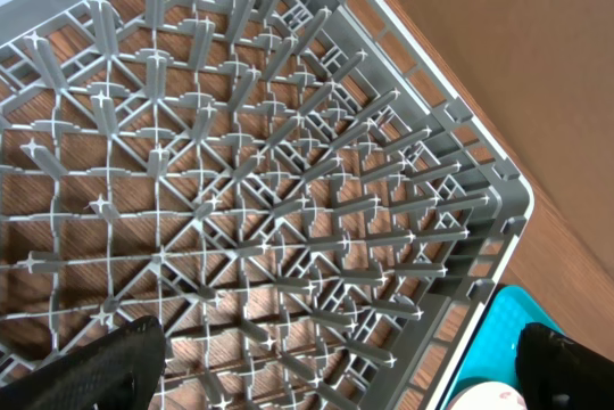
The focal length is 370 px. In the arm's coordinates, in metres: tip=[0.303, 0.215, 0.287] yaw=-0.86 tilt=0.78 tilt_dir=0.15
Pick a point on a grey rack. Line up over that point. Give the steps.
Grey rack: pixel (317, 171)
Going straight down, the gripper lands at: (196, 290)
Gap right in the image ≈ 0.110 m
Gap up in the image ≈ 0.123 m
Image right, in the arm's axes = (cos(yaw), sin(yaw)) = (cos(-0.86), sin(-0.86)) = (0.652, -0.758)
Image up, in the arm's axes = (-sin(yaw), cos(yaw)) = (0.758, 0.652)
Move = gap right · image right + gap up · image up = 0.110 · (0.652, -0.758) + 0.123 · (0.758, 0.652) = (0.165, -0.003) m
New position = tip + move = (0.303, 0.215) + (0.165, -0.003) = (0.468, 0.212) m
Length of the move = √(0.165² + (-0.003)²) = 0.165 m
Already lined up (within 0.02 m)? 0.165 ≥ 0.02, so no
